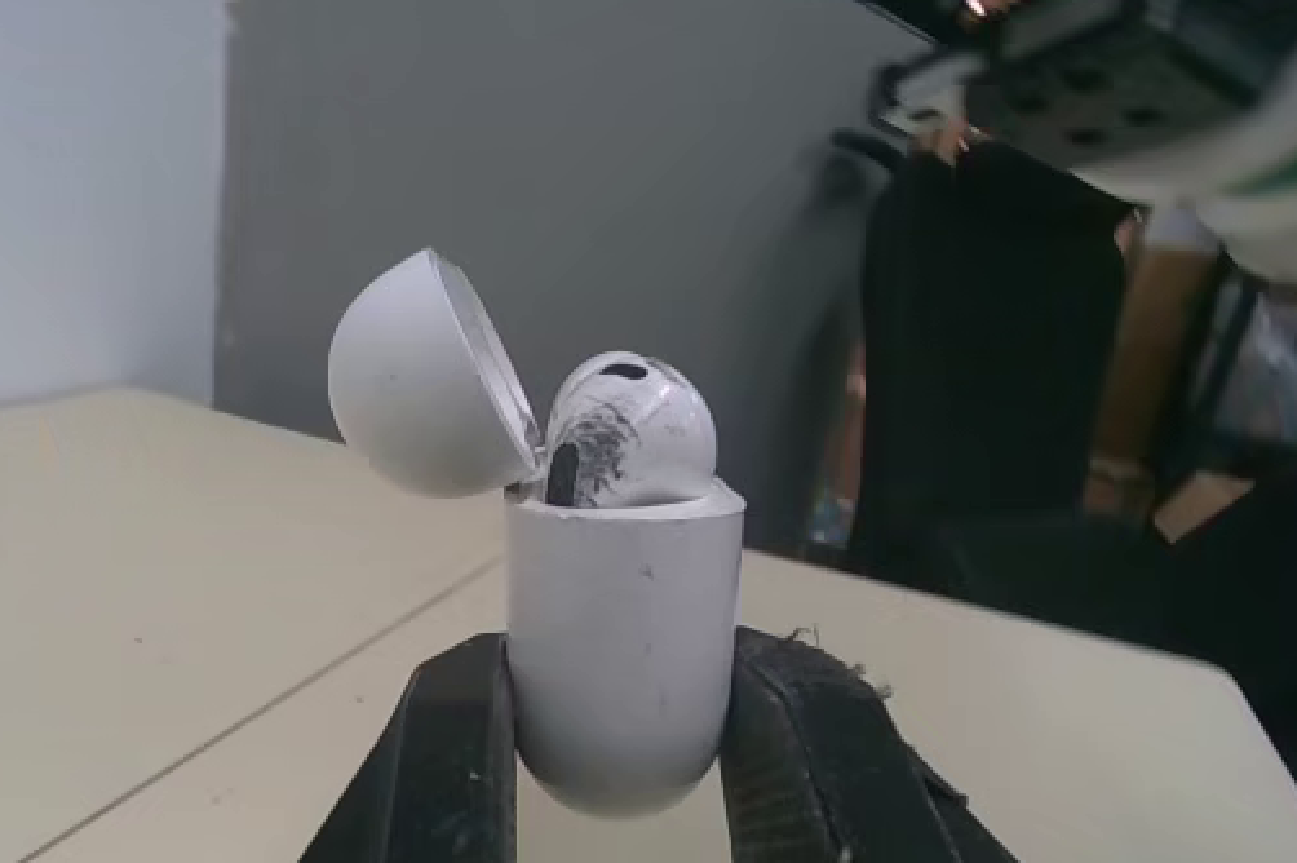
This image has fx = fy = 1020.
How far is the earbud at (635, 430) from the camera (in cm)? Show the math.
Real size ≈ 1.4 cm
Opposite edges: (549, 430), (714, 430)
Apparent size = 714 - 549 = 165 px
Depth = focal length * real size / apparent size = 1020 * 1.4 / 165 = 8.7 cm
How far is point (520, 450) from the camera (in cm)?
8.3
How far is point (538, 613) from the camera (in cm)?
8.4
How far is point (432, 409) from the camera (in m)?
0.080
